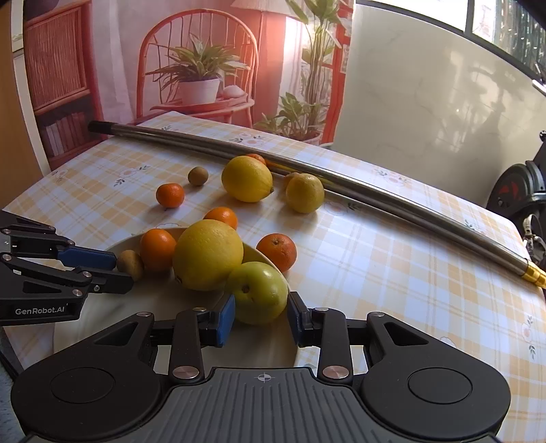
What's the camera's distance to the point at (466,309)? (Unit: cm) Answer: ~20.5 centimeters
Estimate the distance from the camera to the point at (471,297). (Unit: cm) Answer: ~21.6 centimeters
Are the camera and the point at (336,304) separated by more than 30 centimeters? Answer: no
